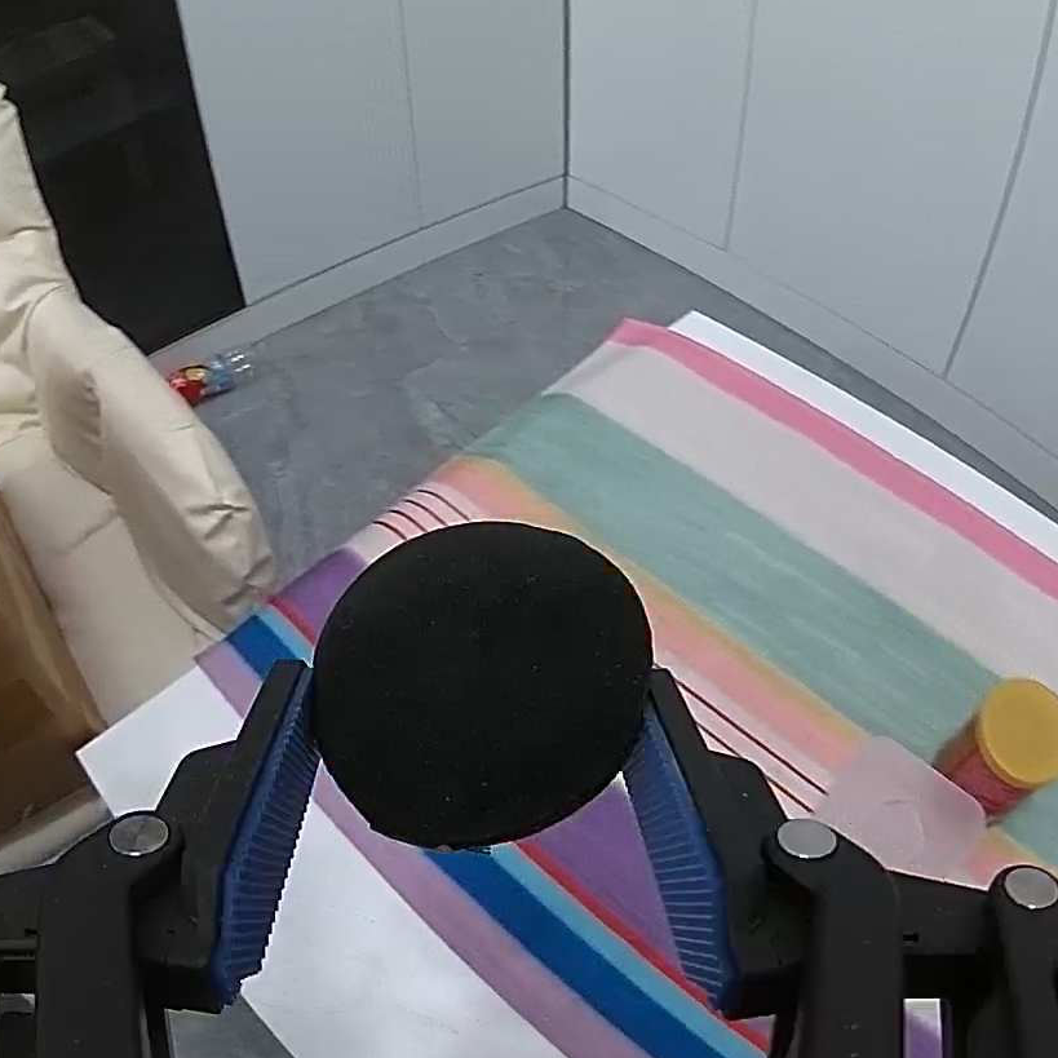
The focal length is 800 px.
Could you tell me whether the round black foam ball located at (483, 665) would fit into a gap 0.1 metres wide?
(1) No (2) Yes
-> 2
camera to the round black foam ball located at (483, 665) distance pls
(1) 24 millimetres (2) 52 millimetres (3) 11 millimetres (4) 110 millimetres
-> 4
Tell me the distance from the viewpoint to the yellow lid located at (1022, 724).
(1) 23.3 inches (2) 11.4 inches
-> 2
